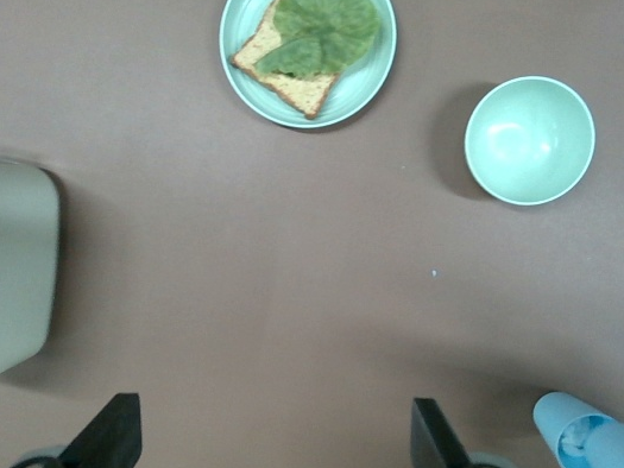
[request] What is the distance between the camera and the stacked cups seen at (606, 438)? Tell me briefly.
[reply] The camera is separated from the stacked cups seen at (606, 438) by 43.4 centimeters.
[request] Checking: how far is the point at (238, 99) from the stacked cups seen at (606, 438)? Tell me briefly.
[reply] distance from the point at (238, 99) to the stacked cups seen at (606, 438) is roughly 53.0 centimeters
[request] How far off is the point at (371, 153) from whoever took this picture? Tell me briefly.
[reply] Relative to the camera, the point at (371, 153) sits at a depth of 55.5 centimeters.
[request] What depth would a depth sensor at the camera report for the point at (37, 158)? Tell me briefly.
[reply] The distance from the camera to the point at (37, 158) is 57.2 centimeters.
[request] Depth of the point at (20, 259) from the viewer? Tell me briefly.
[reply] The point at (20, 259) lies at roughly 49.6 centimeters from the camera.
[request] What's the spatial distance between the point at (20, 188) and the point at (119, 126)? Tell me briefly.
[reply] A string stretched from the point at (20, 188) to the point at (119, 126) would measure 13.4 centimeters.
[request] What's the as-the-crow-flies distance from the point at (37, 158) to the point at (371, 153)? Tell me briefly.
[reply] Going straight from the point at (37, 158) to the point at (371, 153) covers 41.6 centimeters.
